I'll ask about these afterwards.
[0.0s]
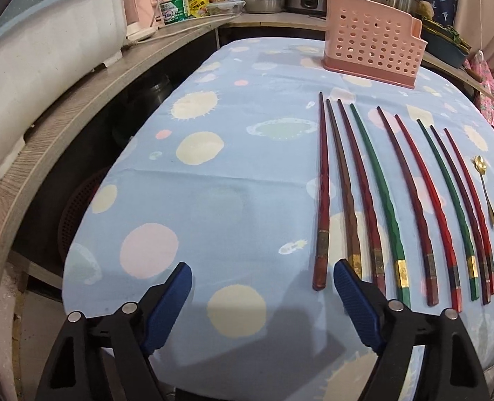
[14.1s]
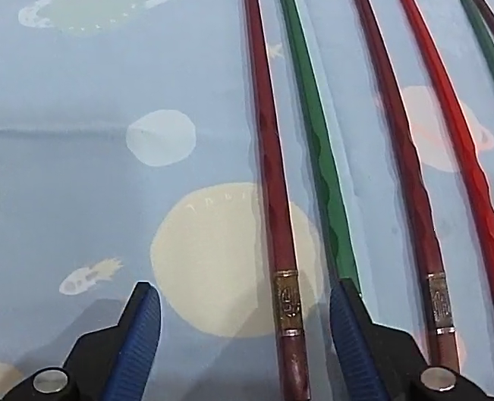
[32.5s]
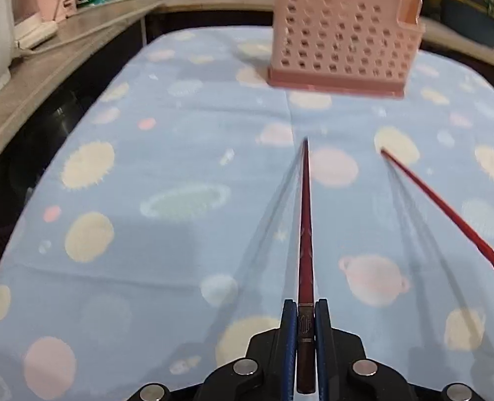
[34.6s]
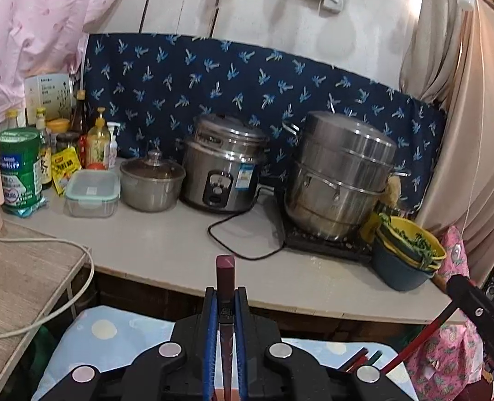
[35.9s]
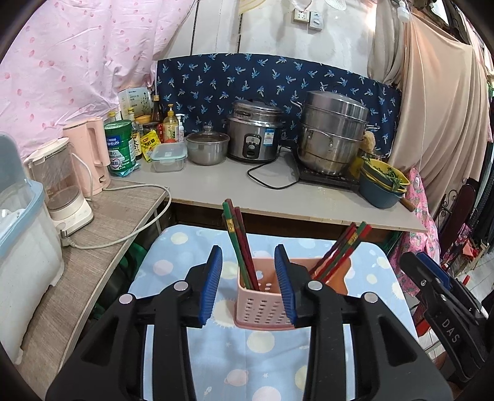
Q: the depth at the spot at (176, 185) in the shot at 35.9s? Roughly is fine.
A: 25 inches
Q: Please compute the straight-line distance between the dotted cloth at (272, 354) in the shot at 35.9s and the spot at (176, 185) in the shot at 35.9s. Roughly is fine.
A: 23 inches
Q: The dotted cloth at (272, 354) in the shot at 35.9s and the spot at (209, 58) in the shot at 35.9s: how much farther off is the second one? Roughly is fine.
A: 21 inches
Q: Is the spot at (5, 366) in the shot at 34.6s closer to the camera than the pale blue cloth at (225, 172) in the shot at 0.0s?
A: No
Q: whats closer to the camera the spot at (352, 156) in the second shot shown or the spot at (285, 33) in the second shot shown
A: The spot at (352, 156) in the second shot shown
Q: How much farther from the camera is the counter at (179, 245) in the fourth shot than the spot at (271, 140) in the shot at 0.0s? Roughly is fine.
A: 18 inches
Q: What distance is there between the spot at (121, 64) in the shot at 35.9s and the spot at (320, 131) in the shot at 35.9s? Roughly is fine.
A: 37 inches
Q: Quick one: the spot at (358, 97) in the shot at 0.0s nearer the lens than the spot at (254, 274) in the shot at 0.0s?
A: No
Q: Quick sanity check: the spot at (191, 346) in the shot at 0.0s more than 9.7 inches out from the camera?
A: No
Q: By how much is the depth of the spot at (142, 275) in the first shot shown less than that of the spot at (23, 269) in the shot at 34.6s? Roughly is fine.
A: 10 inches
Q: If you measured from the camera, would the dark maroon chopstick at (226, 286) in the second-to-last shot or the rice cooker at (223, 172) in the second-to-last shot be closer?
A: The dark maroon chopstick
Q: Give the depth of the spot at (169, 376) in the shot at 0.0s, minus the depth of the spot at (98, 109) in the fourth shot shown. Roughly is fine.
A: -28 inches
